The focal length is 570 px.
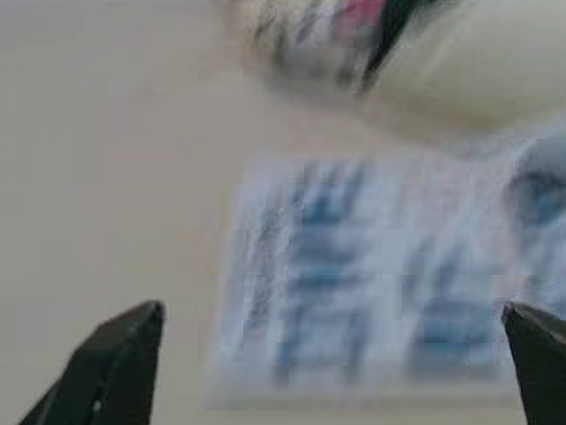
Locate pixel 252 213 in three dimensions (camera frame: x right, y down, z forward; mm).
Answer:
(-19, 1, 361)

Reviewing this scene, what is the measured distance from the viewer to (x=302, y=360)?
25.0 centimetres

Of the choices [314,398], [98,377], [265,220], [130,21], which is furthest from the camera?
[130,21]

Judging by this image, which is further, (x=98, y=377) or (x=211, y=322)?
(x=211, y=322)

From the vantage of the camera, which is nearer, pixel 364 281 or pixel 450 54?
pixel 364 281

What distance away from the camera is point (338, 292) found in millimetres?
273

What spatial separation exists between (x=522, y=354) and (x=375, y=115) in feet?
1.25

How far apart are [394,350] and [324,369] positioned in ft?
0.10

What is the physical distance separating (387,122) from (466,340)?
0.810ft

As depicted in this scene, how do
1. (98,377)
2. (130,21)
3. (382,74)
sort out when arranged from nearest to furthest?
(98,377) → (382,74) → (130,21)

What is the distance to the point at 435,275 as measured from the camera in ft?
0.89

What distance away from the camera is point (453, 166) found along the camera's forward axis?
1.089 ft

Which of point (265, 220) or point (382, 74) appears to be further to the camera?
point (382, 74)

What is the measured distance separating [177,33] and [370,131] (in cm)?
46.3

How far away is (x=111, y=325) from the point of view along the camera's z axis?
9.8 centimetres

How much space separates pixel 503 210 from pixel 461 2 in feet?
0.67

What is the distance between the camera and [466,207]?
0.995ft

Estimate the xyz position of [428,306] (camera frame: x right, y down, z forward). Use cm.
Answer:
(6.6, 4.3, 25.9)

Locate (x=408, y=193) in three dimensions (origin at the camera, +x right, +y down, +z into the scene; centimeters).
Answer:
(7.0, -1.0, 32.0)

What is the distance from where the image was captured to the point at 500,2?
1.355 feet

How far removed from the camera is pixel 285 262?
0.29 meters

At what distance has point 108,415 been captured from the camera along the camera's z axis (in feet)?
0.25

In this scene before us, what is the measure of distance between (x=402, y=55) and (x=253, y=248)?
0.23 meters
